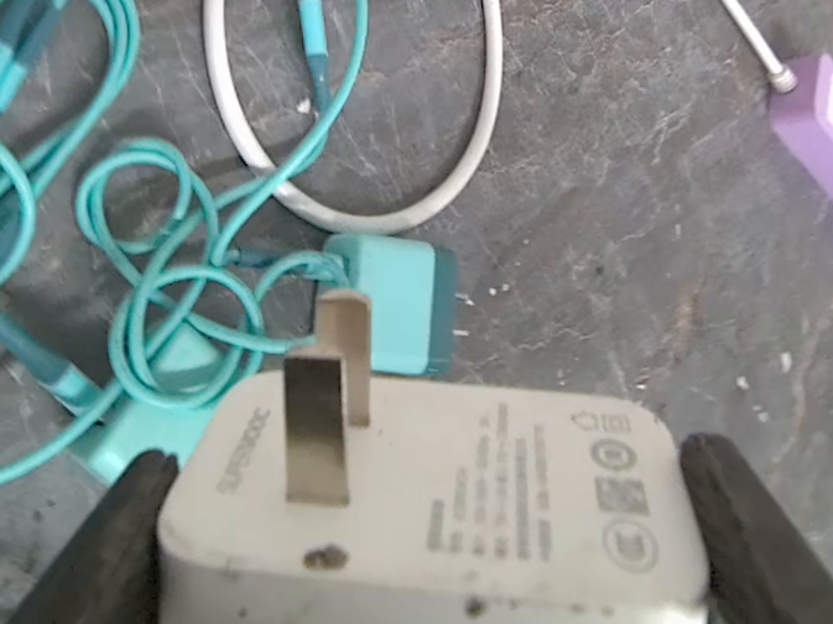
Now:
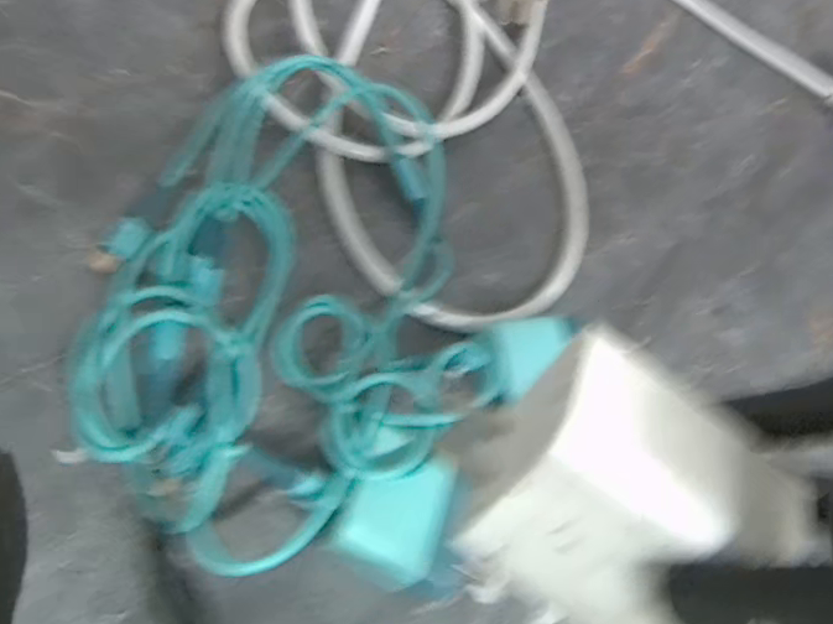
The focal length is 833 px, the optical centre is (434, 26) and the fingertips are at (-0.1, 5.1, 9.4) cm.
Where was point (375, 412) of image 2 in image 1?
[183, 313]
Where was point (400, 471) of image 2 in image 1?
[190, 400]
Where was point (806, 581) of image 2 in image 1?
out of view
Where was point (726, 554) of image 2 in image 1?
out of view
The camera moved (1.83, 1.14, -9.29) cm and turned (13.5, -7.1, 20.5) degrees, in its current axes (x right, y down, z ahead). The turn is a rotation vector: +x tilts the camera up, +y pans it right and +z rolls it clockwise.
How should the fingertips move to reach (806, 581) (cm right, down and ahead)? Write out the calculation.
Same point in image 1: out of view, so can't triangulate
Depth by eye ≈ 15.2 cm
Right of the camera ≈ 6.8 cm
Down from the camera ≈ 9.5 cm
Offset = (right, down, depth) − fingertips = (6.8, 9.5, 15.2) − (-0.1, 5.1, 9.4) = (6.9, 4.4, 5.8) cm
Between the fingers? no
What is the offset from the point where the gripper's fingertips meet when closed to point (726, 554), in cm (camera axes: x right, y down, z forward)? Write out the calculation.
Same point in image 1: out of view, so can't triangulate
Depth by eye ≈ 16.6 cm
Right of the camera ≈ 5.8 cm
Down from the camera ≈ 9.9 cm
Offset = (right, down, depth) − fingertips = (5.8, 9.9, 16.6) − (-0.1, 5.1, 9.4) = (5.9, 4.8, 7.2) cm
Between the fingers? no
